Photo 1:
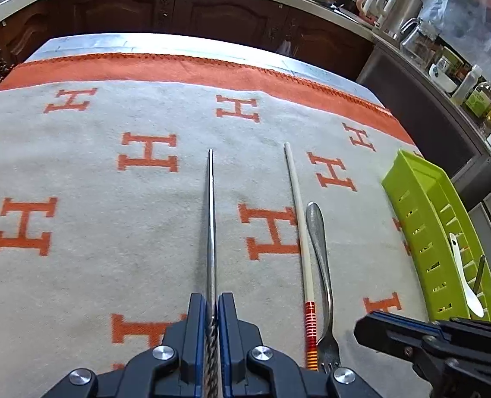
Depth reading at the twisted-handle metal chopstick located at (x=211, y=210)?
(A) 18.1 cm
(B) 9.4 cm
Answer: A
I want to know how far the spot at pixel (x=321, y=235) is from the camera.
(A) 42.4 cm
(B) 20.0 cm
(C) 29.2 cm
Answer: B
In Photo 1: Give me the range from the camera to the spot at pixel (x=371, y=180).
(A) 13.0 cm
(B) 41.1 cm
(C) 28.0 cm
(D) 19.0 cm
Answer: C
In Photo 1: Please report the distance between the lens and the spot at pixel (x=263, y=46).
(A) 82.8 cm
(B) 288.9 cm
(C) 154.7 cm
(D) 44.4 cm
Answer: A
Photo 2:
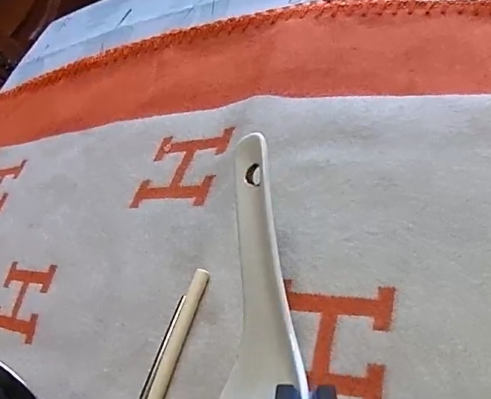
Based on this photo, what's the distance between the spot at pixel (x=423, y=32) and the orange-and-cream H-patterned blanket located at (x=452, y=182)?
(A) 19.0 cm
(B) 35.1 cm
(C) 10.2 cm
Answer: C
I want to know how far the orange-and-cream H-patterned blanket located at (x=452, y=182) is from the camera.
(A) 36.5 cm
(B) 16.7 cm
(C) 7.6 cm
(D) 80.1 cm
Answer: B
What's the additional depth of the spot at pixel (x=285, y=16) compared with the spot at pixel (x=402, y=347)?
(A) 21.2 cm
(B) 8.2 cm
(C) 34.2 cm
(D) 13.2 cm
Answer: D
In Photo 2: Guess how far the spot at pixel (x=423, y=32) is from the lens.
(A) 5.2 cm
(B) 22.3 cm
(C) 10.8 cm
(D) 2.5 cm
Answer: B
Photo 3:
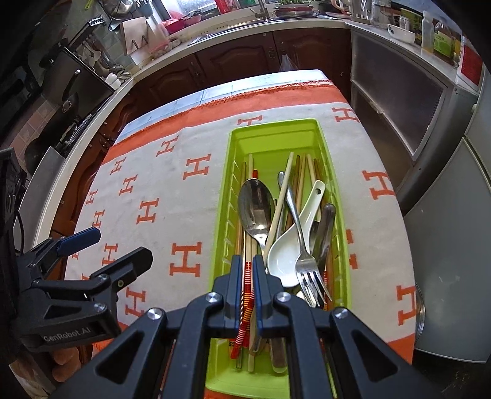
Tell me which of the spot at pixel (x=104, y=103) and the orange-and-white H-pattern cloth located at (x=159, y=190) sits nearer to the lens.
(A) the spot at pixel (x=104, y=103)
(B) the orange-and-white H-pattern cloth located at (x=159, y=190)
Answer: B
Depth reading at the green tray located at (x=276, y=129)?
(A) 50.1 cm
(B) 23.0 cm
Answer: B
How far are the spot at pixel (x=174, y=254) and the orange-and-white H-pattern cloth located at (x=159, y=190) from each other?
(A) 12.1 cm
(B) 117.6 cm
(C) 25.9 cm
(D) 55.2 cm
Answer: A
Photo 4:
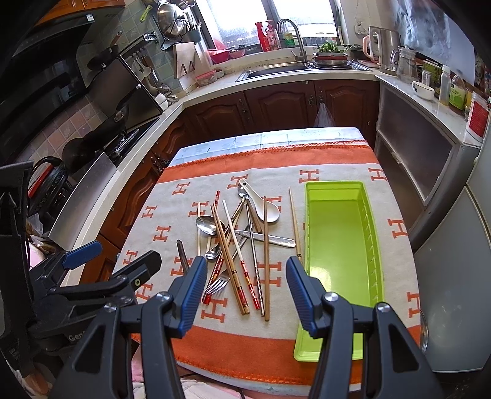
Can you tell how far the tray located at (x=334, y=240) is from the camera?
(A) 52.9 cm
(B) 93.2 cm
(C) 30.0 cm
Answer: C
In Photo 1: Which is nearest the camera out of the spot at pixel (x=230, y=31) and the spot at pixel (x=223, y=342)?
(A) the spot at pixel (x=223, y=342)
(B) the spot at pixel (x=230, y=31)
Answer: A
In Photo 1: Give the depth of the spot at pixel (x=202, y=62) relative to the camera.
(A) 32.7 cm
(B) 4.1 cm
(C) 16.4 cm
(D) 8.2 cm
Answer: A
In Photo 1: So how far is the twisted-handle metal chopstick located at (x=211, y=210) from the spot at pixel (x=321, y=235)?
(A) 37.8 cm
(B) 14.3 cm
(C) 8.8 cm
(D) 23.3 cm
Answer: C
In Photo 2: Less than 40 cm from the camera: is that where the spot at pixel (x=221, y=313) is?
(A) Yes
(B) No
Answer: A
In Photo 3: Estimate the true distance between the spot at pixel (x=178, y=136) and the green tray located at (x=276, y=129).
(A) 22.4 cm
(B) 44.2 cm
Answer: A
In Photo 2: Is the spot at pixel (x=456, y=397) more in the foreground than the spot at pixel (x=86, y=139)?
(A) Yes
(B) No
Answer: A
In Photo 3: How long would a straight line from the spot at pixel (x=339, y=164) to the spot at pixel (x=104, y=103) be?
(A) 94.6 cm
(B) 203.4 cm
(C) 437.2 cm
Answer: A
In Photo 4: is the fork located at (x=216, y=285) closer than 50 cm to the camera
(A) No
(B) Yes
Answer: B
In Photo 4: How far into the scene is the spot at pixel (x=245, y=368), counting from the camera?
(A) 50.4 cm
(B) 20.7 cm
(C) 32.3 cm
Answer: B
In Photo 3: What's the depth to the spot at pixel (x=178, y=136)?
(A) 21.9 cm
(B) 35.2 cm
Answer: B
